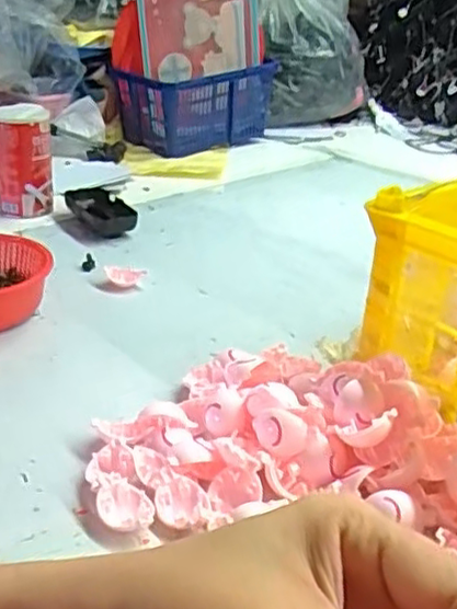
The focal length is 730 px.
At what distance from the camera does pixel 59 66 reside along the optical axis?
42.03 inches

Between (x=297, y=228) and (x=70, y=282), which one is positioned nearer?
(x=70, y=282)

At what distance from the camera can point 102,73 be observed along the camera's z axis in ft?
3.55

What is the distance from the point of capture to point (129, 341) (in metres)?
0.59

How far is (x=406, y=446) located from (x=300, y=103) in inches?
35.63

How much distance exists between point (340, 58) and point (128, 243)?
613mm

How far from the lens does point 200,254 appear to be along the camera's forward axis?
2.478ft

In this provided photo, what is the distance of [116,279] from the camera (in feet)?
2.20

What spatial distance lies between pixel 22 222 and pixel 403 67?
2.759ft

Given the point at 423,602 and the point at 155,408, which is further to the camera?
the point at 155,408

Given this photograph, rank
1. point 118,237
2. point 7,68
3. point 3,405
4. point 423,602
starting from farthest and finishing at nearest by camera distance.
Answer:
1. point 7,68
2. point 118,237
3. point 3,405
4. point 423,602

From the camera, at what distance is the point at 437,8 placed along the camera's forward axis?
4.348 feet

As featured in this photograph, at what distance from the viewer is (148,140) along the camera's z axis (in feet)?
3.65

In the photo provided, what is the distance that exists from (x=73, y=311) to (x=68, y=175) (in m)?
0.45

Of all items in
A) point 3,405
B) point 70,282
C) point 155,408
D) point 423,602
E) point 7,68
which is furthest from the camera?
point 7,68

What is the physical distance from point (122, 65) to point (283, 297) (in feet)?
1.96

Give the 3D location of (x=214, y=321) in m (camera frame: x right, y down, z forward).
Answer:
(-0.012, 0.015, 0.622)

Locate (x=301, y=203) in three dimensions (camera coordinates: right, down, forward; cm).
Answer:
(9.1, -12.6, 92.6)

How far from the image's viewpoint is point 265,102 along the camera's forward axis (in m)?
1.14

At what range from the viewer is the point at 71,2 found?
1029 millimetres

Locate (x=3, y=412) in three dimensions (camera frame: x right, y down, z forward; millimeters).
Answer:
(-159, 77, 506)

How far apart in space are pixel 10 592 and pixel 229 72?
3.131 feet

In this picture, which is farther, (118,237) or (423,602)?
(118,237)
